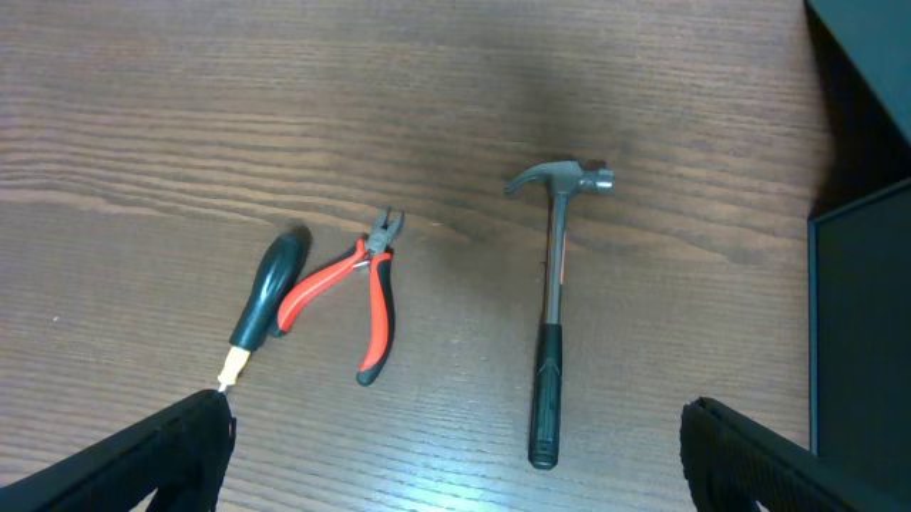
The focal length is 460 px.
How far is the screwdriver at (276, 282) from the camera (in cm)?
29.3
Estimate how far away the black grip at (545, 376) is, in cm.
26.1
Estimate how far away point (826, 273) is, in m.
0.264
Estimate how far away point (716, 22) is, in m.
0.314
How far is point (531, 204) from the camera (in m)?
0.300
